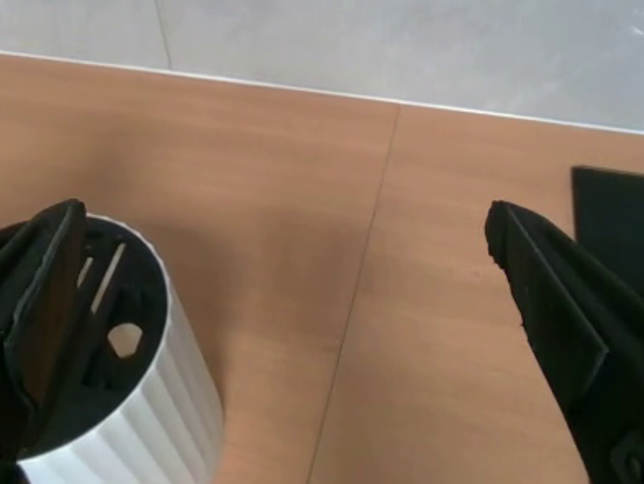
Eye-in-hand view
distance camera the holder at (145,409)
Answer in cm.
about 26.6 centimetres
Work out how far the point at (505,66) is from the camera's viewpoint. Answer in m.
about 0.652 metres
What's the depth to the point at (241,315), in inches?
about 20.6 inches
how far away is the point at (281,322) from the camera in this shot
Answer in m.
about 0.518 metres
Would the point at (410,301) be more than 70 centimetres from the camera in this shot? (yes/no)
no
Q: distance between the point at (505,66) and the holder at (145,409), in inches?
about 22.5 inches
